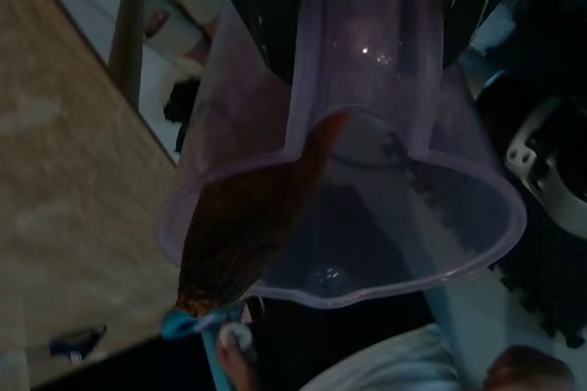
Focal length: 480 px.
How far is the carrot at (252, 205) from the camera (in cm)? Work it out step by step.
Actual size: about 1.8 cm
Endpoints: (216, 182), (291, 229)
Size in the image = sqrt((291 - 216)^2 + (229 - 182)^2) = 89 px
Distance = focal length * actual size / size in the image = 480 * 1.8 / 89 = 9.7 cm
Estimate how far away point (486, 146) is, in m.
0.098
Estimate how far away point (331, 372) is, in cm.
97.1
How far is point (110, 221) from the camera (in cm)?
31.3
